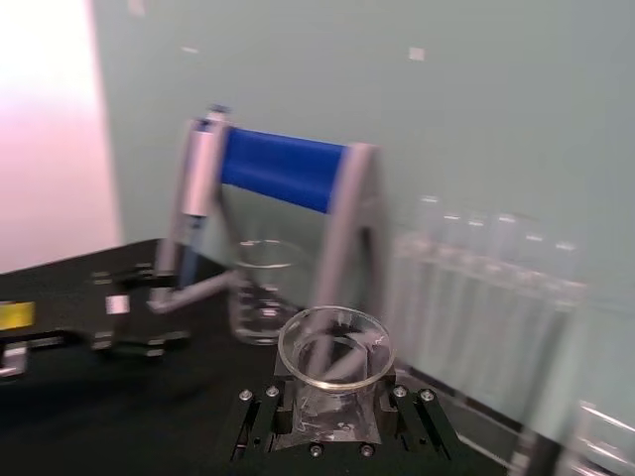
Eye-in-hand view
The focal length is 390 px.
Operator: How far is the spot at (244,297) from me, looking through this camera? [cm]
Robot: 49.3 centimeters
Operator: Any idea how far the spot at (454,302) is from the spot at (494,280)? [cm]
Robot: 5.6 centimeters
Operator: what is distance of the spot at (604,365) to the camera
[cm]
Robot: 34.8 centimeters
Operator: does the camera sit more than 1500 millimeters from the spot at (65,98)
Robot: no
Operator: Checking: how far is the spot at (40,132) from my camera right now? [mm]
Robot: 874 millimeters
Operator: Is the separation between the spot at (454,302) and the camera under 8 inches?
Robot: no
